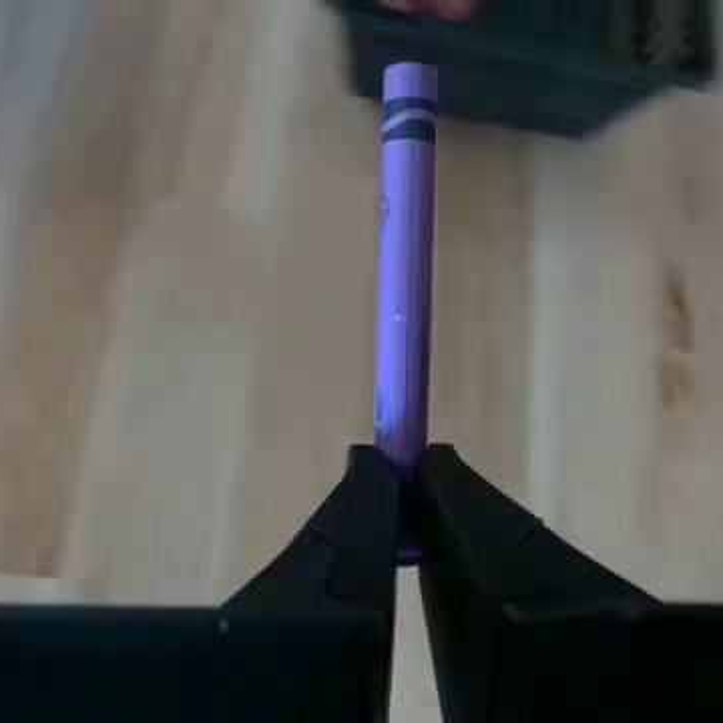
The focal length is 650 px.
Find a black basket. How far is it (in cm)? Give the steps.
Position in the image: (549, 63)
Opposite edges: (350, 68), (713, 68)
Span in the image = 713 − 350 = 363 px
Physical span ≈ 10.5 cm
Depth = focal length × physical span / span in the image = 650 × 10.5 / 363 = 18.8 cm
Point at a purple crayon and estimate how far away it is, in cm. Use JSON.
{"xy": [410, 101], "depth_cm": 9.9}
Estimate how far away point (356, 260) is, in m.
0.211
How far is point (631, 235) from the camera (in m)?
0.226
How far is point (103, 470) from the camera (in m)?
0.186
